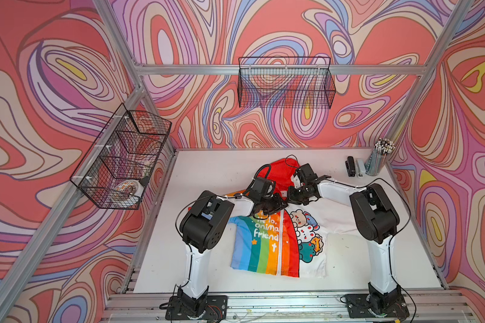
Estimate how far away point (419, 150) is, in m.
0.98
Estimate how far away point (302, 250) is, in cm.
86.3
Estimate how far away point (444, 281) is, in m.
0.85
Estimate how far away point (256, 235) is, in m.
0.90
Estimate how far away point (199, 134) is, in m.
1.19
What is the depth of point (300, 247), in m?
0.87
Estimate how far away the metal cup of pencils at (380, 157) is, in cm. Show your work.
Opposite edges: (372, 176), (387, 138)
True span ~ 19.8 cm
Apparent span = sqrt((387 - 372)**2 + (176 - 138)**2) = 41 px
Focal length ~ 220 px
Depth = focal length * true span / apparent span = 220 * 19.8 / 41 = 106.2 cm
